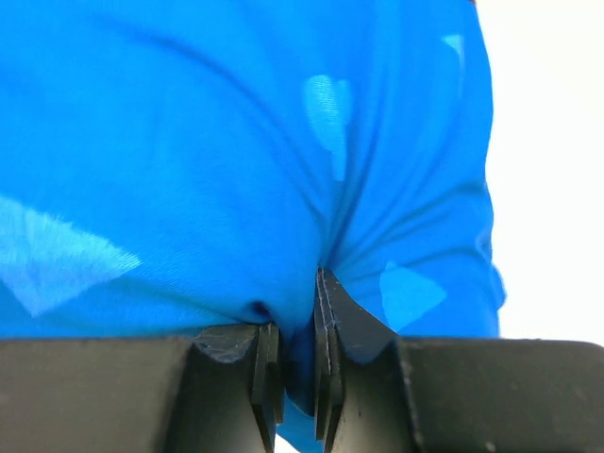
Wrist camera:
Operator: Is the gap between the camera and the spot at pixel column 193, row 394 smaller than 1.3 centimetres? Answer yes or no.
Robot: No.
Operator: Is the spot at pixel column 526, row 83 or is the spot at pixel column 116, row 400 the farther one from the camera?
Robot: The spot at pixel column 526, row 83.
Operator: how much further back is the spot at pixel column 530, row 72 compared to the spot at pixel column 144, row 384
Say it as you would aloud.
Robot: Thirty-one centimetres.
